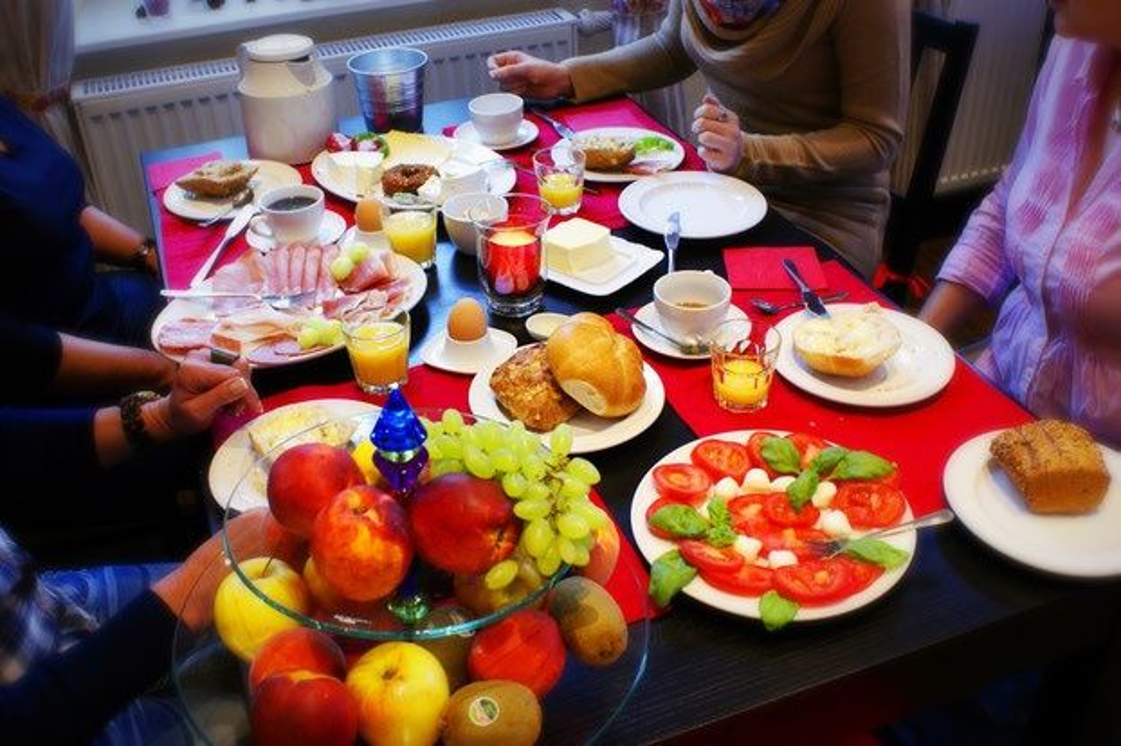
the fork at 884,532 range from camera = 48.0 inches
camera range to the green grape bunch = 39.8 inches
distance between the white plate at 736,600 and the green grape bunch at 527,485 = 9.6 inches
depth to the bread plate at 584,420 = 54.4 inches
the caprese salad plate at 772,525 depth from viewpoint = 48.7 inches
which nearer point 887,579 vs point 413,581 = point 413,581
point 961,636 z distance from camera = 45.9 inches
